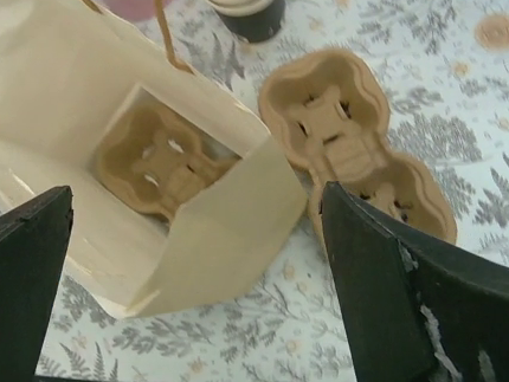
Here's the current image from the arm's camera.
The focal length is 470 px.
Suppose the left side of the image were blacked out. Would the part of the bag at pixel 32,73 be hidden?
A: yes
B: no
A
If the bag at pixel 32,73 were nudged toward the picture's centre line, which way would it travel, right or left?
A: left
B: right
B
